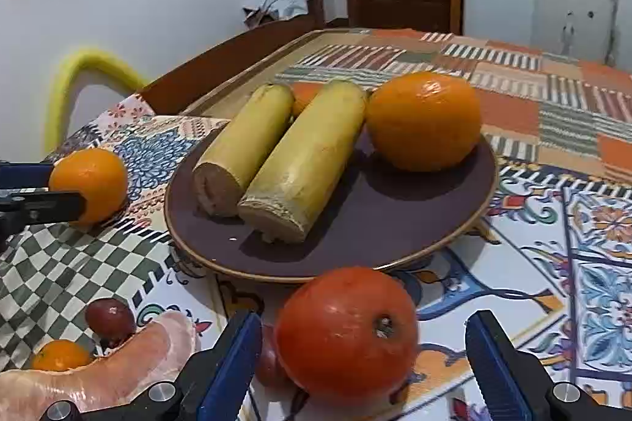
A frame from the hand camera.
Q: Which side of the image, left or right, is nearer to the patterned cloth located at <591, 118>?
A: right
Q: If the patterned cloth located at <591, 118> were slid straight up to the top edge of the photo, would it still be in the right half?
A: yes
